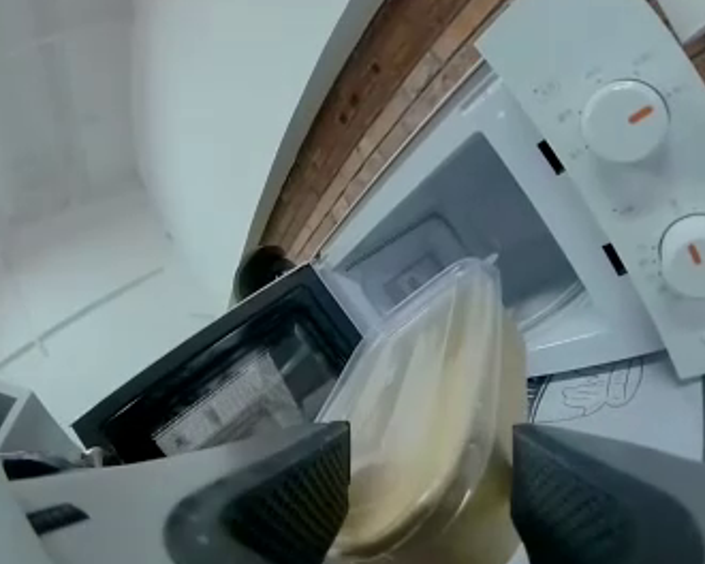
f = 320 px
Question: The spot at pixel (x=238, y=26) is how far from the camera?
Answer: 33.2 in

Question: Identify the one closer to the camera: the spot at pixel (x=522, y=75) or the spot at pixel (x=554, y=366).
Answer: the spot at pixel (x=522, y=75)

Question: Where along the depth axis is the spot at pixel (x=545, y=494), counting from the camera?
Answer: 2.6 in

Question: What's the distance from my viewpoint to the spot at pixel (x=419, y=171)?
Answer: 9.9 in

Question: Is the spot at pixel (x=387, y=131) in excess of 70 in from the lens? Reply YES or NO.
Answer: NO

